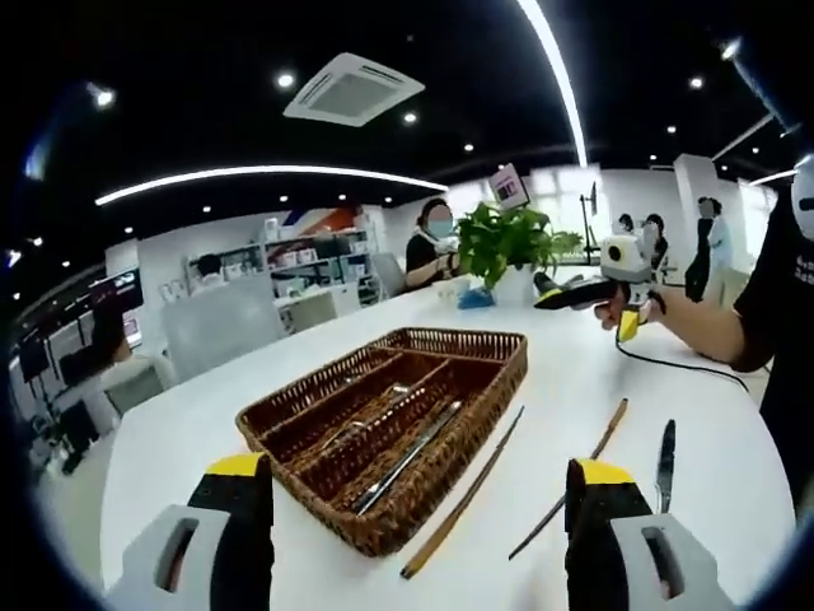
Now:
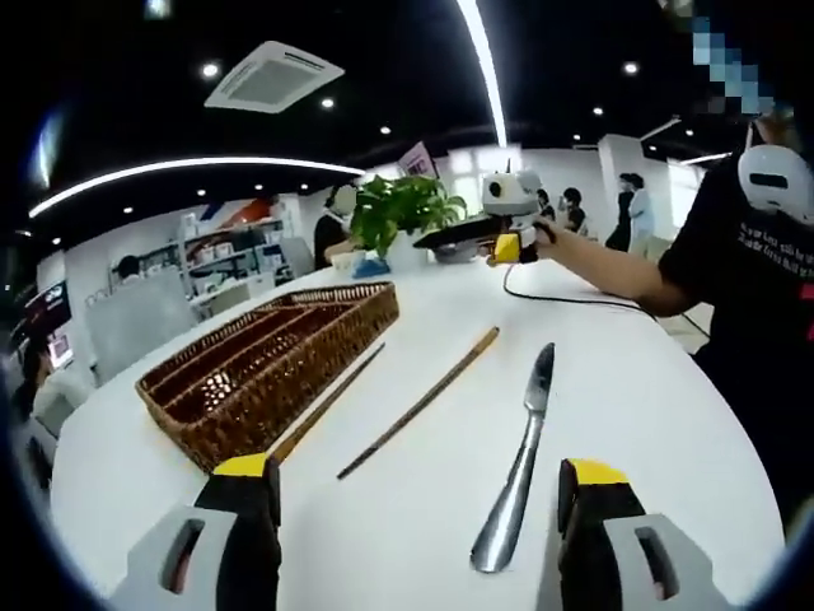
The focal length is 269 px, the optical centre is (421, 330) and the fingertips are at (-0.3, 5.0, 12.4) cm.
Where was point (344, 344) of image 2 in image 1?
[491, 409]
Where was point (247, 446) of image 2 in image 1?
[409, 526]
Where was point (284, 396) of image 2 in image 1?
[446, 473]
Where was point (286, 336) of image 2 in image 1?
[423, 390]
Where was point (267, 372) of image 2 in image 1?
[437, 454]
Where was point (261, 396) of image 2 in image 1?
[432, 481]
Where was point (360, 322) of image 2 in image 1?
[504, 384]
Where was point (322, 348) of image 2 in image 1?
[479, 418]
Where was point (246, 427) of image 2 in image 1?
[412, 510]
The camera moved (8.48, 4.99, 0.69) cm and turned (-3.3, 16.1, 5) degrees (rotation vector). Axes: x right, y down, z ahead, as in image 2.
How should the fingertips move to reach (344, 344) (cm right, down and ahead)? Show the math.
Match in image 1: (491, 409)
Lens distortion: too large to triangulate
Depth by eye ≈ 27.4 cm
Right of the camera ≈ -8.2 cm
Down from the camera ≈ 1.5 cm
From the fingertips = (right, down, depth) - fingertips = (-8.2, 1.5, 27.4) - (-0.3, 5.0, 12.4) = (-7.9, -3.5, 15.0) cm
Between the fingers? no
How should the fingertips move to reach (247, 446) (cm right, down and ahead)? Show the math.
Match in image 1: (409, 526)
Lens distortion: too large to triangulate
Depth by eye ≈ 15.0 cm
Right of the camera ≈ -12.5 cm
Down from the camera ≈ 8.3 cm
From the fingertips = (right, down, depth) - fingertips = (-12.5, 8.3, 15.0) - (-0.3, 5.0, 12.4) = (-12.2, 3.3, 2.6) cm
Between the fingers? no
